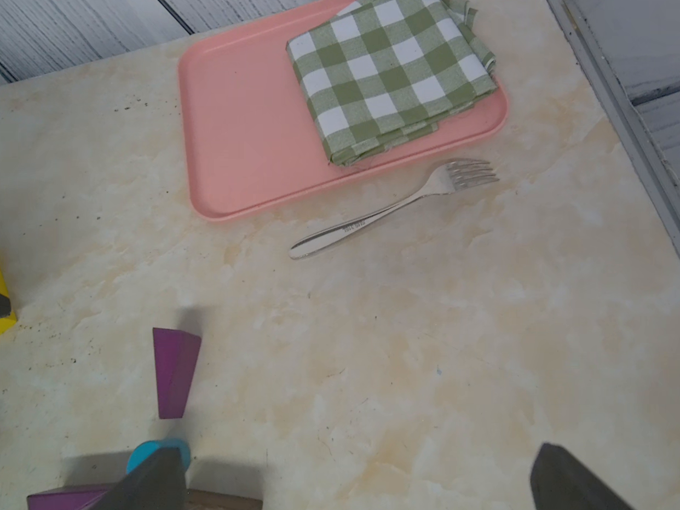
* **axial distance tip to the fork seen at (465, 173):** 25.0 centimeters
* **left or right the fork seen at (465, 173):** Right
